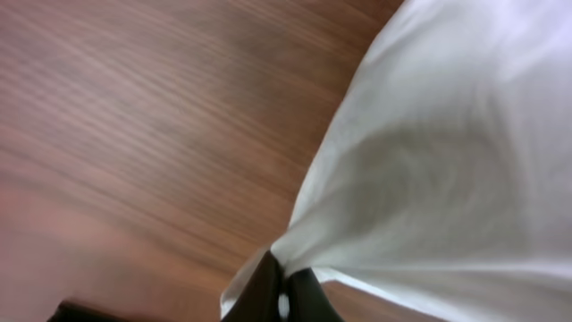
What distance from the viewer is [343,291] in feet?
0.71

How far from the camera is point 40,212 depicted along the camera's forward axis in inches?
7.36

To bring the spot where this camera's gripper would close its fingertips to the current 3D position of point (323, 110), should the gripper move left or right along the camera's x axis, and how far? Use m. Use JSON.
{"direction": "right", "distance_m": 0.019}

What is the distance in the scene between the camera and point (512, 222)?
6.84 inches

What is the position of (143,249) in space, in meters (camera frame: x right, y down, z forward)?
(-0.100, 0.062, 0.201)

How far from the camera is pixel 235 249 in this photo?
19.6 cm

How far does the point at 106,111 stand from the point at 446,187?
0.612ft

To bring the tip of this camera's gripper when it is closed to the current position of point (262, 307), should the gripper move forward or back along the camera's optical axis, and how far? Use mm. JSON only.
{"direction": "back", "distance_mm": 35}

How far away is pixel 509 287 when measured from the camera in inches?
7.58

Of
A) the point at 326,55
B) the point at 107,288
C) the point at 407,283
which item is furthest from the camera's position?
the point at 107,288

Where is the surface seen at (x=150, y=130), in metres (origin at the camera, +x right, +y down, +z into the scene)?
(-0.071, -0.016, 0.151)

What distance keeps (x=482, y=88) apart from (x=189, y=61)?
0.14m

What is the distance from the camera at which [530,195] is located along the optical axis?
6.47 inches

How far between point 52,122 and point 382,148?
0.572ft

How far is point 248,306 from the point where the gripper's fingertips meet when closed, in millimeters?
35

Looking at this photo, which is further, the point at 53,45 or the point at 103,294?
the point at 103,294

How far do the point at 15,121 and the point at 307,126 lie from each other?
15.4cm

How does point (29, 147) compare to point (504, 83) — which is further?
point (29, 147)

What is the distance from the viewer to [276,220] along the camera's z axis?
0.592 ft

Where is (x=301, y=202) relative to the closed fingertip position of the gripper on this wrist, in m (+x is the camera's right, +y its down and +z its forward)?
(0.010, -0.010, 0.076)

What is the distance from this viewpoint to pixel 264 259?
8.4 centimetres

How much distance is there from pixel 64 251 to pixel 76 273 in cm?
2.4

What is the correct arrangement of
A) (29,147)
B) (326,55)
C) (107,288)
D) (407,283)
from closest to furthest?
(326,55) → (29,147) → (407,283) → (107,288)

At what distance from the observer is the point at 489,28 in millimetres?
118

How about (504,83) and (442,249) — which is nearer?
(504,83)

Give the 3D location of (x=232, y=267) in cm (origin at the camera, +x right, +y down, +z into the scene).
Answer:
(-3.8, 7.6, 20.7)

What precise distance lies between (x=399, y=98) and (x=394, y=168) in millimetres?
39
